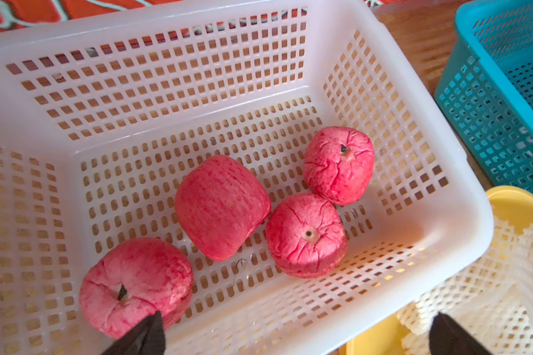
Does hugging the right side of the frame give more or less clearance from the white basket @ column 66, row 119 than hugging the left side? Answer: more
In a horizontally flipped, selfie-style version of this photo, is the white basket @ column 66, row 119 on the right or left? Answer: right
